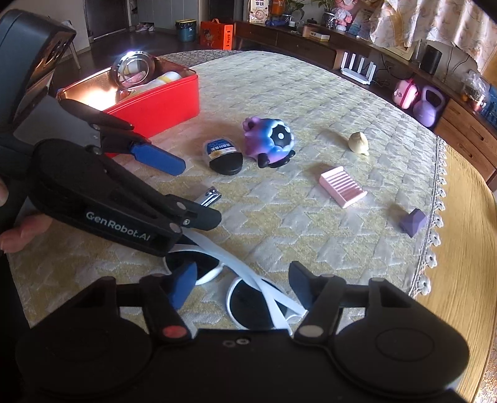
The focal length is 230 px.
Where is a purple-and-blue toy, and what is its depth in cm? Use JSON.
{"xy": [270, 140], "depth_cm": 21.2}
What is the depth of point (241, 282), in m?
0.17
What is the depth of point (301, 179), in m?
0.24
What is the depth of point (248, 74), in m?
0.41
